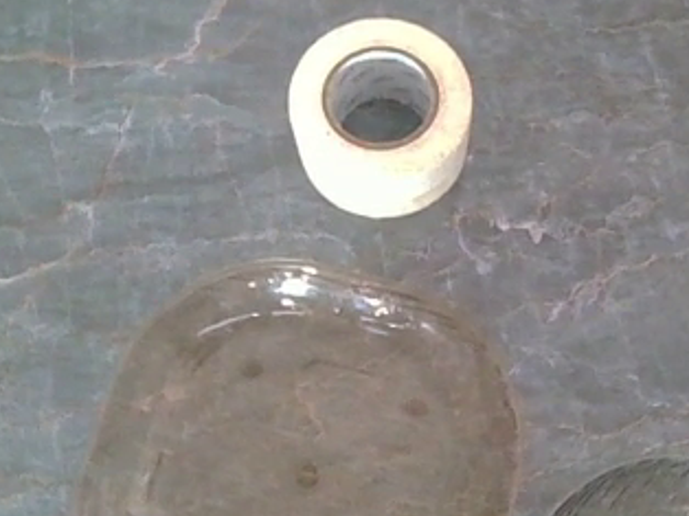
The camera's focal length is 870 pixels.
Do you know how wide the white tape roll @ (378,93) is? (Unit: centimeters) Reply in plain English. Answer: Edge to edge, the white tape roll @ (378,93) spans 6.5 cm.
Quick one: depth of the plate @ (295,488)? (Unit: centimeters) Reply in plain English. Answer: From the lens, the plate @ (295,488) is about 30.6 cm away.
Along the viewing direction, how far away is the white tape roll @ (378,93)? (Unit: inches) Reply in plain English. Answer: The white tape roll @ (378,93) sits 13.4 in from the camera.
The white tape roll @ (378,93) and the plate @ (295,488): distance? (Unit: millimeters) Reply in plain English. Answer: The distance of the white tape roll @ (378,93) from the plate @ (295,488) is about 154 mm.
